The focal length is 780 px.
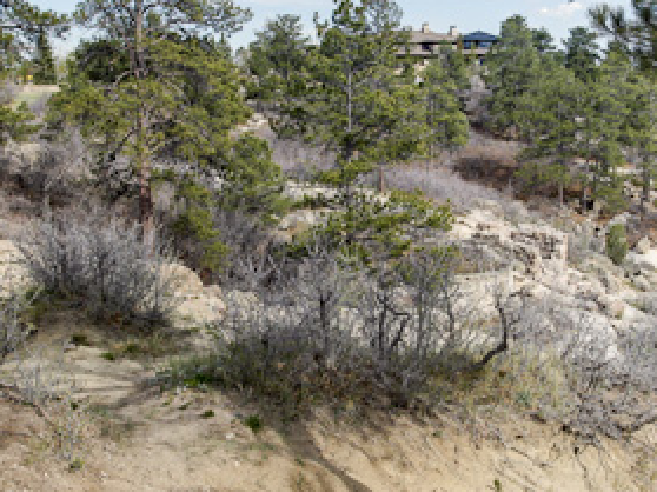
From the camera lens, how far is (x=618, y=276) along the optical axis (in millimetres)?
24288

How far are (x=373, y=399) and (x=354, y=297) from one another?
1.12 meters

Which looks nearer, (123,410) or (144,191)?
(123,410)

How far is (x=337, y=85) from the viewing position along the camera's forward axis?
15.8 m

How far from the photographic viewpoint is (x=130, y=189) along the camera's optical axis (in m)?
17.1

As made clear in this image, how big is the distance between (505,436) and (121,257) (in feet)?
13.7

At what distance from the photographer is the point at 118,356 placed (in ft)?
23.6

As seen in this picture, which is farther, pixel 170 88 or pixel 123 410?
pixel 170 88

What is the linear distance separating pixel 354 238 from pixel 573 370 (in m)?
7.48

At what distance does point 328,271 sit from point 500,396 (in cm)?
195

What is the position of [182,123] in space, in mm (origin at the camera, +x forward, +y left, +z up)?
(15967, 2906, 2477)

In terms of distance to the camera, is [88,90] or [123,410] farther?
[88,90]

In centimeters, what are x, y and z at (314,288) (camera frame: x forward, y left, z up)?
(684, 11, -37)

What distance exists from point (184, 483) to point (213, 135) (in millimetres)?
12334

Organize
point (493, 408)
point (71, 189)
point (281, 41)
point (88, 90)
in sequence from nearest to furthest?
point (493, 408) → point (88, 90) → point (71, 189) → point (281, 41)

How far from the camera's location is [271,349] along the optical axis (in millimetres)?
6503

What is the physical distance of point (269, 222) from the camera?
17756 mm

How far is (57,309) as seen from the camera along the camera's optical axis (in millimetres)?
8145

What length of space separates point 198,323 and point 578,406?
13.1ft

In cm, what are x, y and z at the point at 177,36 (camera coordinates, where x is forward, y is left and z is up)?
(1640, 309, 436)

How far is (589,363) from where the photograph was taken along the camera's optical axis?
7.47 metres

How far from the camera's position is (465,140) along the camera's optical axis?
3569 centimetres

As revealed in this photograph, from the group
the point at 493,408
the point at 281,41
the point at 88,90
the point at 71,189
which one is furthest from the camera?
the point at 281,41
